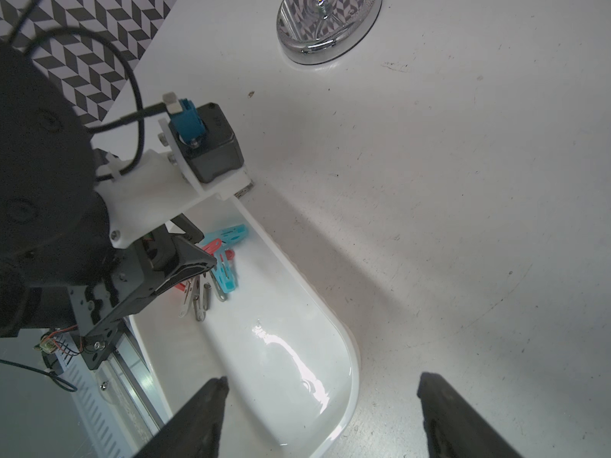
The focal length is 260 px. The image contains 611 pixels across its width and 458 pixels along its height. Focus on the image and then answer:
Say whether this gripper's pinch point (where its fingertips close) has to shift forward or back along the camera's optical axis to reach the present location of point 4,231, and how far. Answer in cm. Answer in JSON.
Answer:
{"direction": "back", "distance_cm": 2.2}

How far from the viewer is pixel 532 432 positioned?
0.19 m

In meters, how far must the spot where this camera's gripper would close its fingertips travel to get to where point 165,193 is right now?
0.13

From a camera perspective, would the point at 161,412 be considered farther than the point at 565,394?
Yes

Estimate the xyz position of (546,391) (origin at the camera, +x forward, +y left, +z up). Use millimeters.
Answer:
(190, -177, -112)

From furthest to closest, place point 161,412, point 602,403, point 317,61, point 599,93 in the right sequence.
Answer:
point 317,61 → point 161,412 → point 599,93 → point 602,403

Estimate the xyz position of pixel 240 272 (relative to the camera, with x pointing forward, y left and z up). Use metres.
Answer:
(0.295, 0.075, -0.047)

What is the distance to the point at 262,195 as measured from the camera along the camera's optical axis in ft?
1.02

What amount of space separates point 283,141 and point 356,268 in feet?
0.57

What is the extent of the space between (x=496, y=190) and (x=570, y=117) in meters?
0.09

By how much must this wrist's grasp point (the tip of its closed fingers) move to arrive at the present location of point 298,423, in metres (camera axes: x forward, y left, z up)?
(0.142, 0.009, -0.116)

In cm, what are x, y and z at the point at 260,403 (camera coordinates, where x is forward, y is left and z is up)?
(25.0, 4.5, -16.3)

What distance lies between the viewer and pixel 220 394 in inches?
3.41

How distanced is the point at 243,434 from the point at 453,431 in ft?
0.78

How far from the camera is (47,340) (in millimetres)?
321

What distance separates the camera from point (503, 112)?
253 millimetres

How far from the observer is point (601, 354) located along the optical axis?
186mm

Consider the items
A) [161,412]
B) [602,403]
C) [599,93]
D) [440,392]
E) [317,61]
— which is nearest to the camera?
[440,392]

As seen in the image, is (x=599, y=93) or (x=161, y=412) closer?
(x=599, y=93)

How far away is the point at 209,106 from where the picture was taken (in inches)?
6.39

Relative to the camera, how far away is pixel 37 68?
0.07 m

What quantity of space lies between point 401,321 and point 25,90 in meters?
0.26

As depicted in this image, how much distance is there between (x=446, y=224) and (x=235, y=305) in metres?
0.23

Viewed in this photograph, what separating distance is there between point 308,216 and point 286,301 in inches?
3.48

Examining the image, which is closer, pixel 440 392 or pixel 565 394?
pixel 440 392

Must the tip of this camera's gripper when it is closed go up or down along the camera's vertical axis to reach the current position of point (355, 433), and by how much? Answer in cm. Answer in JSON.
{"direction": "down", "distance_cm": 11.2}

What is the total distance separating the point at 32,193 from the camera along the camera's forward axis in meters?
0.07
